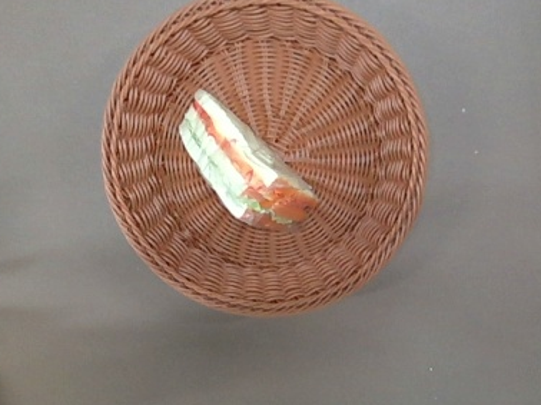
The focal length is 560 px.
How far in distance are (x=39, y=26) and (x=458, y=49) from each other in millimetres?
399

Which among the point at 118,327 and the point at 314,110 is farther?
the point at 118,327

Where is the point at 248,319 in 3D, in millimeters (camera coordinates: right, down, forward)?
(-24, 127, 591)

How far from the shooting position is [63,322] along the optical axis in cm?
59.9

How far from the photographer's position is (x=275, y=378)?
1.973 feet

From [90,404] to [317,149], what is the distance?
38.2 cm

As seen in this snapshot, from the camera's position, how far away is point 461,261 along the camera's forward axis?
22.50 inches

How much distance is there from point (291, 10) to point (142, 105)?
6.24 inches

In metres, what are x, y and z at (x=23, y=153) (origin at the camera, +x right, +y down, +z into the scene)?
(-0.249, -0.048, 0.569)

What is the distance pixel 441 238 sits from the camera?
569 millimetres

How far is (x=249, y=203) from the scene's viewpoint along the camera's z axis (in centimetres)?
44.5

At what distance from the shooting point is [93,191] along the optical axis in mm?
573

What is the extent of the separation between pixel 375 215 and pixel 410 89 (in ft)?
0.401

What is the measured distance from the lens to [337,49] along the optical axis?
1.700 ft

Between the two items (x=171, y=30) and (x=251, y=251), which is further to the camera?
(x=251, y=251)

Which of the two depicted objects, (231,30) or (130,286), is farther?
(130,286)

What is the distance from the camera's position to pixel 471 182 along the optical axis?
21.97 inches

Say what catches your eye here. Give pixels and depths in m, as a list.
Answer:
- wedge (245,165): 0.451 m
